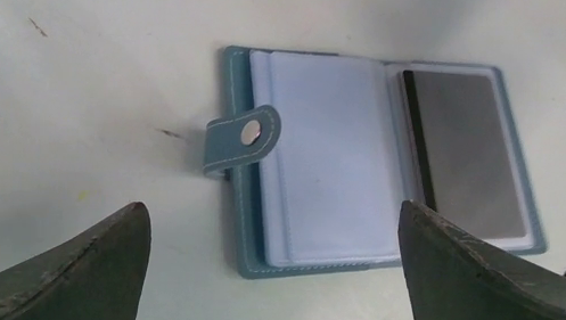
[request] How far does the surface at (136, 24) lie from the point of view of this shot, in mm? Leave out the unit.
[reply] 218
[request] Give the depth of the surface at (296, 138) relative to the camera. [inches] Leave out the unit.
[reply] 8.4
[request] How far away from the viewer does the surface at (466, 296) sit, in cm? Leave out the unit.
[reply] 9.8
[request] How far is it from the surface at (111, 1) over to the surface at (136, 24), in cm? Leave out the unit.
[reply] 1.5
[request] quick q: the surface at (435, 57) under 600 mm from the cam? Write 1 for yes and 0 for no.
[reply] 1
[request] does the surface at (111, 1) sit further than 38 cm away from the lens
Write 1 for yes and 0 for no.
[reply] 0
